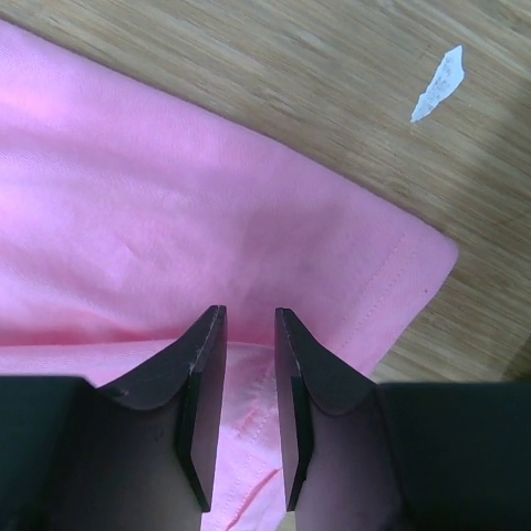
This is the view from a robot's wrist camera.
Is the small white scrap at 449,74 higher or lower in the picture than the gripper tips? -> higher
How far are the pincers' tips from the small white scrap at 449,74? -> approx. 114mm
